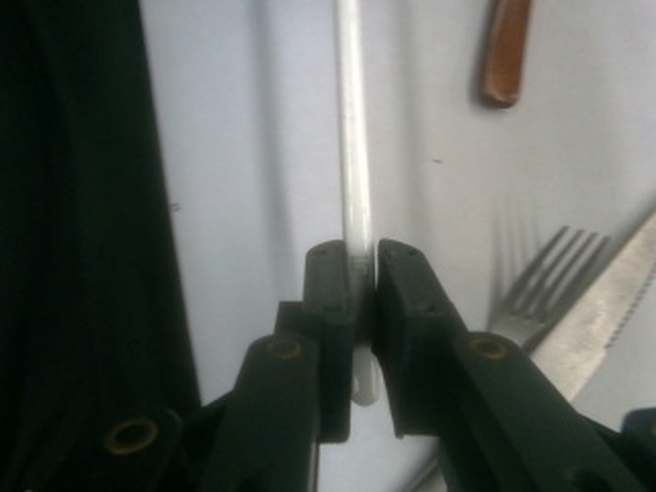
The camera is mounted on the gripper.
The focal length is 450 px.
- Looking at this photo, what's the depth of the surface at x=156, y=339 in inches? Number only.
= 6.3
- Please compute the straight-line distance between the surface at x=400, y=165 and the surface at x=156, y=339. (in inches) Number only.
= 4.3
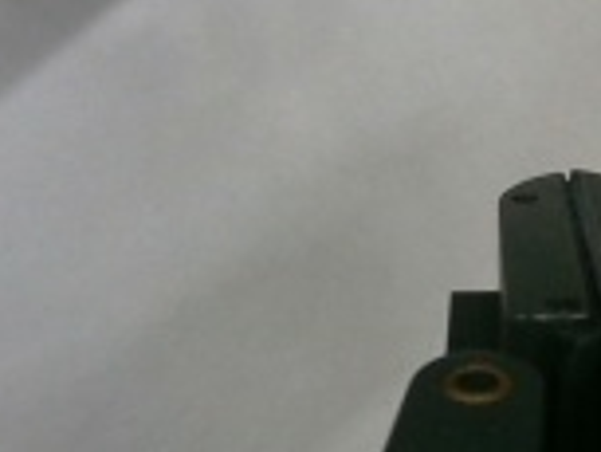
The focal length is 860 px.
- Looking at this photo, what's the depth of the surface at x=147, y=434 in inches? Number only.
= 5.2
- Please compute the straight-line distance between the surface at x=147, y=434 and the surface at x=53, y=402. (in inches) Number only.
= 0.6
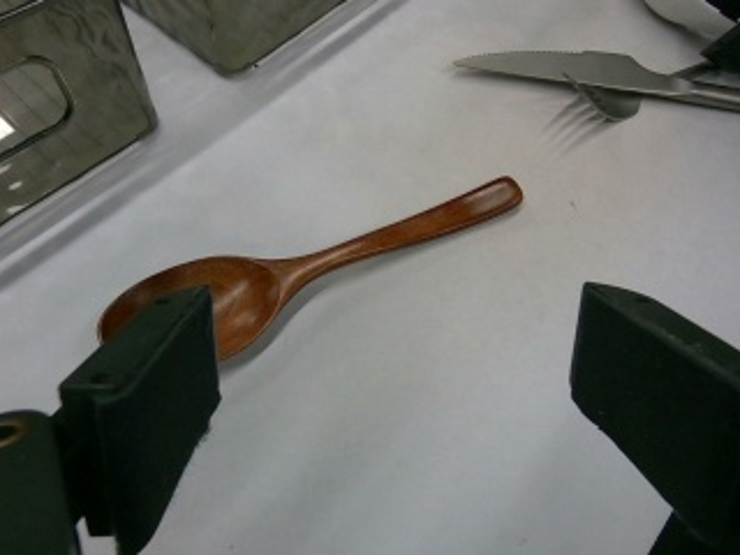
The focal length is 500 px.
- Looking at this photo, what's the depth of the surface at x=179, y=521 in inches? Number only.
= 6.4
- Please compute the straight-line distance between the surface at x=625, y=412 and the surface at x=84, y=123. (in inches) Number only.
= 8.2
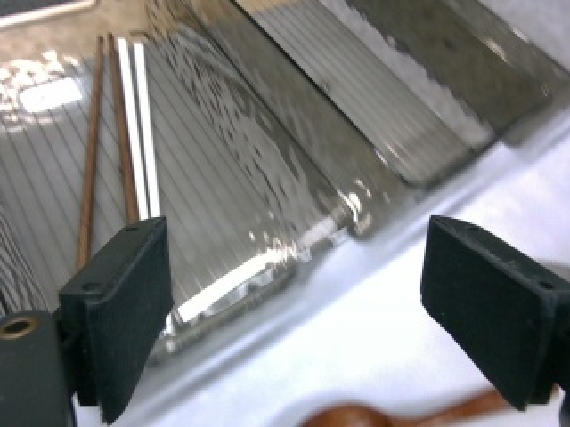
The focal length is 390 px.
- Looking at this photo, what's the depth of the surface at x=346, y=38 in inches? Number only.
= 14.9
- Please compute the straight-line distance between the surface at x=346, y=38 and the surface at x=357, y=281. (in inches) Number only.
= 9.7
